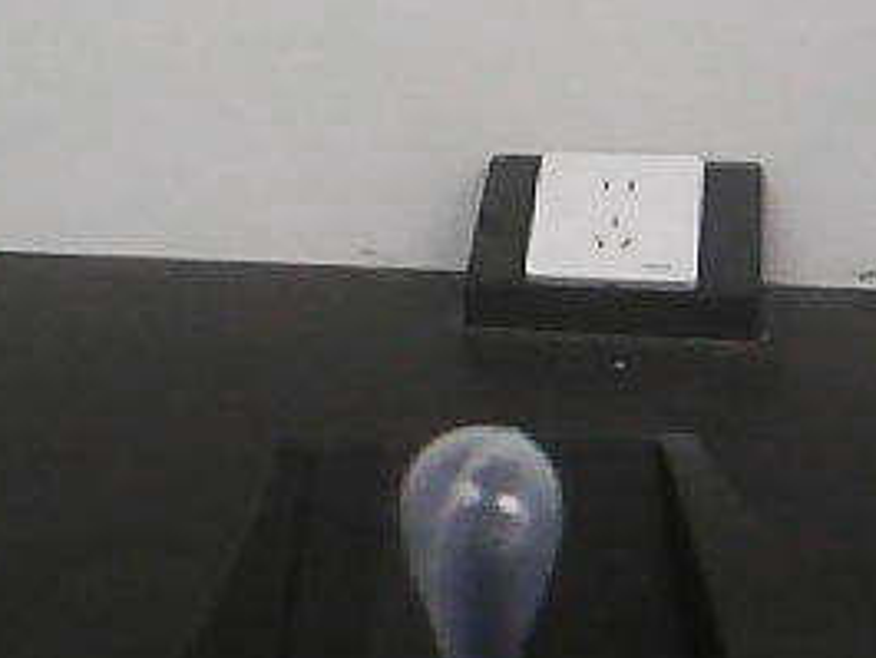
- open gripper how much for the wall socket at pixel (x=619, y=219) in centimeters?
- 8.7 cm.
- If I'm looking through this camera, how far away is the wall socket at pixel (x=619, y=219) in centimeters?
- 83.5 cm.
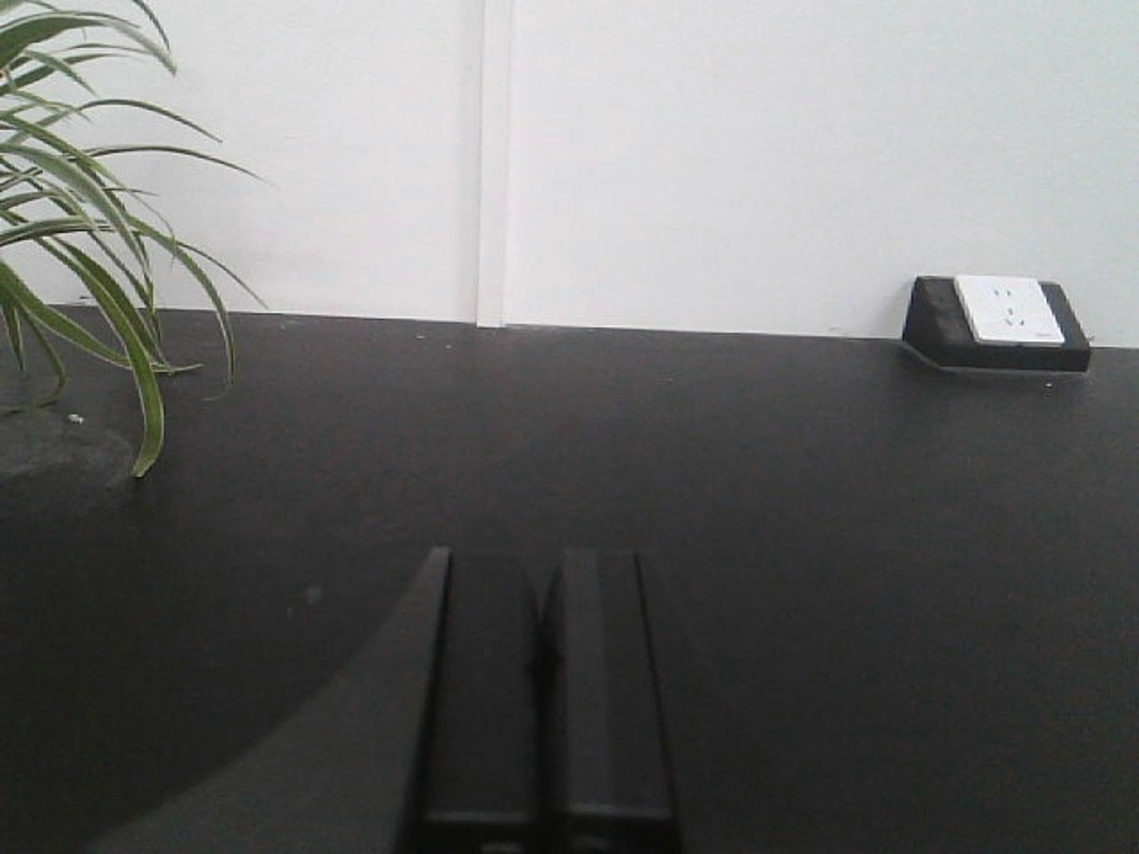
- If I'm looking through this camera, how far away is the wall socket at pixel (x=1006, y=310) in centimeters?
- 85.8 cm.
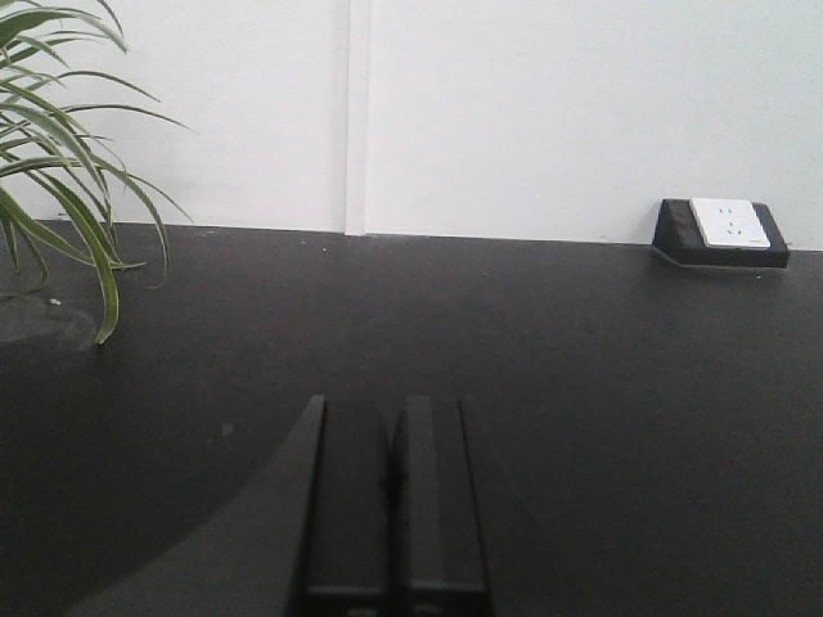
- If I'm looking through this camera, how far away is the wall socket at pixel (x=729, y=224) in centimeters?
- 85.9 cm.
